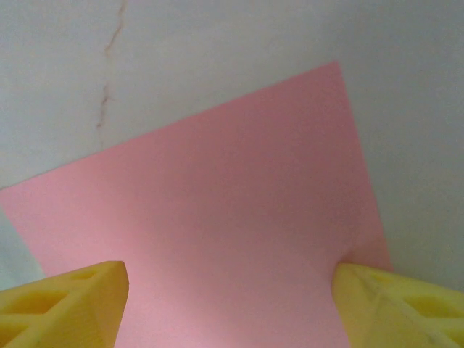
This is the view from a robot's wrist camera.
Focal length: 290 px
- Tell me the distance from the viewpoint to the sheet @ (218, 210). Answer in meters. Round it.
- 0.10 m
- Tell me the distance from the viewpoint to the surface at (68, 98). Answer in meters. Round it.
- 0.11 m
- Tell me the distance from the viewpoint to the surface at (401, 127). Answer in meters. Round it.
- 0.07 m
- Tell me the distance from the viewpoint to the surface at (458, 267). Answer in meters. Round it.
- 0.07 m
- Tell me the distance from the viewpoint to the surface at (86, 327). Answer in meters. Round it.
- 0.07 m
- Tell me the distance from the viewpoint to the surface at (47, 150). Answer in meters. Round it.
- 0.13 m
